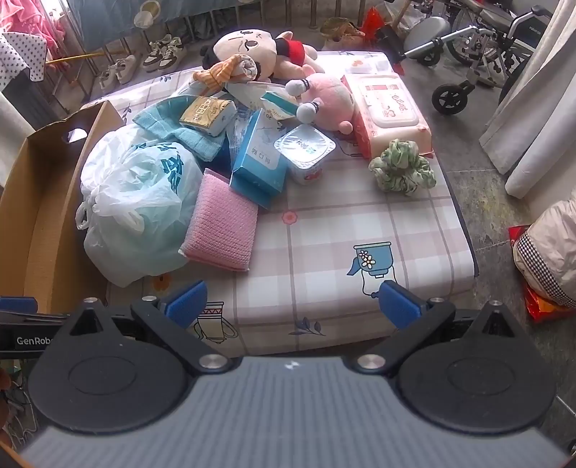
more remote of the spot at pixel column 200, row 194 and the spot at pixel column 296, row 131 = The spot at pixel column 296, row 131.
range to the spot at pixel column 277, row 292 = 34 cm.
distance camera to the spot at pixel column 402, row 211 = 38 cm.
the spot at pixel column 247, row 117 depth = 41 cm.
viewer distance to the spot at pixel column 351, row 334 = 35 cm.
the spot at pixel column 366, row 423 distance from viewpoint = 4 cm.
